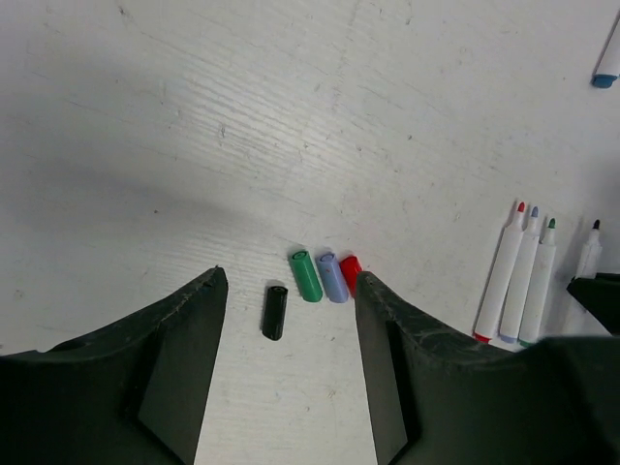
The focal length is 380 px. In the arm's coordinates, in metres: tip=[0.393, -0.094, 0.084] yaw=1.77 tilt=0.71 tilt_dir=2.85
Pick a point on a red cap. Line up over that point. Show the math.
Red cap: at (350, 265)
Where the gripper would land: (246, 234)
Error right in the picture ≈ 0.061 m
Error up in the picture ≈ -0.025 m
Picture right, in the arm's axes = (cos(yaw), sin(yaw)) = (cos(1.77), sin(1.77)) = (-0.198, 0.980)
Picture up, in the arm's axes = (-sin(yaw), cos(yaw)) = (-0.980, -0.198)
Move = error right · picture right + error up · picture up = 0.061 · (-0.198, 0.980) + (-0.025) · (-0.980, -0.198) = (0.012, 0.065) m
Target = tip + move = (0.393, -0.094) + (0.012, 0.065) = (0.405, -0.029) m
Length of the move = √(0.012² + 0.065²) = 0.066 m
Already lined up (within 0.02 m)? 0.066 ≥ 0.02, so no
